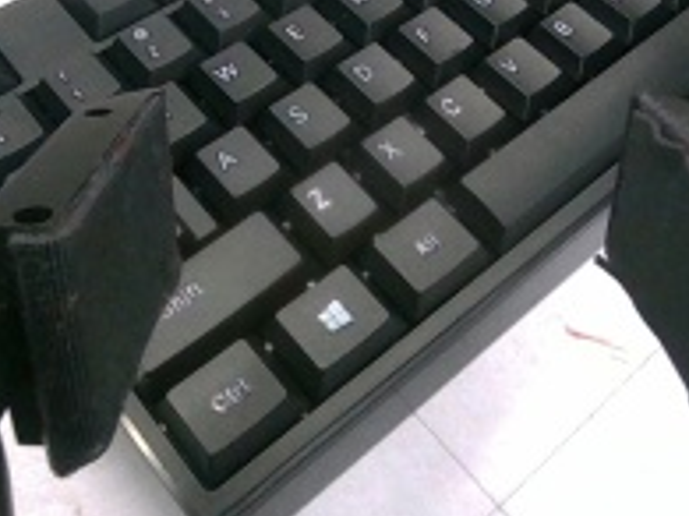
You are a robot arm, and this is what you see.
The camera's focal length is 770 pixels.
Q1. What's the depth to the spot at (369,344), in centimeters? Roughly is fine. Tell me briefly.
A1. Depth: 14cm.

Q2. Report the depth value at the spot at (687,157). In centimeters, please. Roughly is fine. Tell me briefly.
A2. Maybe 9cm.

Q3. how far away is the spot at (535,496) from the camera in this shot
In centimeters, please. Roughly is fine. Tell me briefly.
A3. 15cm or so.

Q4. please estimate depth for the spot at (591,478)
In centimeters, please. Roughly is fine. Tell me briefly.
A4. The depth is 15cm.

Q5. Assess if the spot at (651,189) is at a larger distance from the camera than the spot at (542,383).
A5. no

